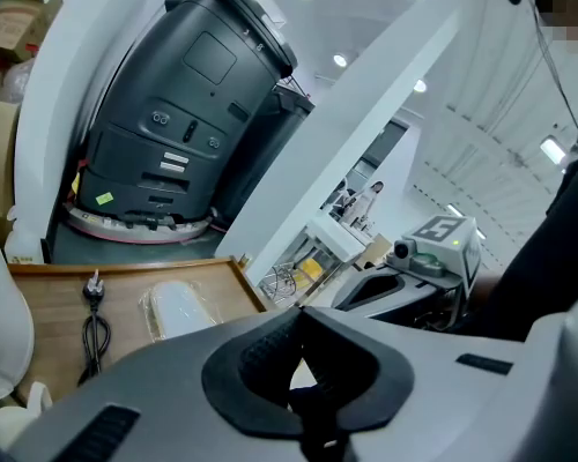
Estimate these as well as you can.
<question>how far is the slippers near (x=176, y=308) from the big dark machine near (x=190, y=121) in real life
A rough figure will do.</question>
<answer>24 in</answer>
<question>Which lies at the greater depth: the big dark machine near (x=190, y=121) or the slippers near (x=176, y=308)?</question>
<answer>the big dark machine</answer>
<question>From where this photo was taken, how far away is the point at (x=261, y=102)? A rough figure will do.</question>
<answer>27 in</answer>
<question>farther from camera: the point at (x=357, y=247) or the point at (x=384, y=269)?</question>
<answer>the point at (x=357, y=247)</answer>
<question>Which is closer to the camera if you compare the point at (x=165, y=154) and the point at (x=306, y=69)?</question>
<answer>the point at (x=165, y=154)</answer>
